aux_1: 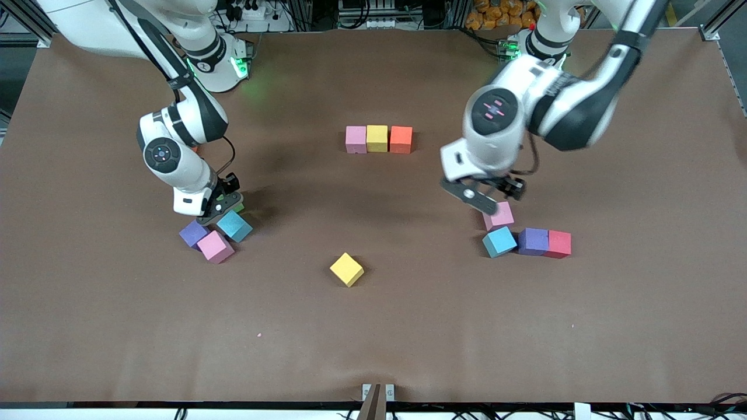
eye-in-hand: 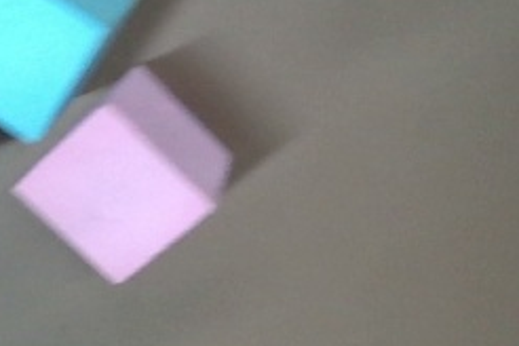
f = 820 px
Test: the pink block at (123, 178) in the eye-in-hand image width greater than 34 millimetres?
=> yep
